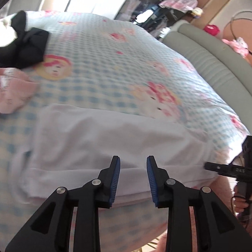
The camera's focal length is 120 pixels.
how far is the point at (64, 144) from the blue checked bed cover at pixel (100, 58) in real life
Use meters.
approx. 0.339 m

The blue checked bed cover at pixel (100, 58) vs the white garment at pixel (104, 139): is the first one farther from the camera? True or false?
true

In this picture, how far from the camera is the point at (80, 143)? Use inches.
approx. 5.3 in

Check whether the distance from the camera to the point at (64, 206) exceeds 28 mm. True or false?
true

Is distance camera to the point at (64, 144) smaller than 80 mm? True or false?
false

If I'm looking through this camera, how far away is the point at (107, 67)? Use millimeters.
approx. 334 mm

